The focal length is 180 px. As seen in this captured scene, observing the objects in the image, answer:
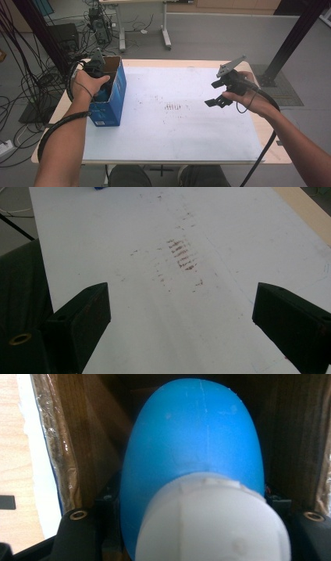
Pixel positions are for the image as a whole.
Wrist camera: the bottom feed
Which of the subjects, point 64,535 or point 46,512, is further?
point 46,512

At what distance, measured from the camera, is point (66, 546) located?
64 mm

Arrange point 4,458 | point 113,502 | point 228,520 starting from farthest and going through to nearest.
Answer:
point 4,458
point 113,502
point 228,520

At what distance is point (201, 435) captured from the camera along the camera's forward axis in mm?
79

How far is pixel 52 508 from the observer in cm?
24.4

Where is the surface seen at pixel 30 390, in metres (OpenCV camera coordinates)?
(-0.163, -0.092, 0.215)

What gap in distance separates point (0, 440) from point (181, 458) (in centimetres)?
28.0

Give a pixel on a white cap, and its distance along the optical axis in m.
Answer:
[212,520], 0.057 m

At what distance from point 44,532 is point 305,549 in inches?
11.72

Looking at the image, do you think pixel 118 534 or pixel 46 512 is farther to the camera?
pixel 46 512

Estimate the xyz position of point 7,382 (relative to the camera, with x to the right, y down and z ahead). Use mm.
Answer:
(-195, -105, 222)

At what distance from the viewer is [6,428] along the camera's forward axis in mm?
234

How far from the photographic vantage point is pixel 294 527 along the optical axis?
2.95 inches

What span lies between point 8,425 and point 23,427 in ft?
0.066

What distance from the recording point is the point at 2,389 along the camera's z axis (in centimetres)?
22.4

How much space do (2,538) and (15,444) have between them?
14.8cm

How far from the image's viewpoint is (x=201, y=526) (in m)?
0.056

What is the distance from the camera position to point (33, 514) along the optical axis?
0.260m
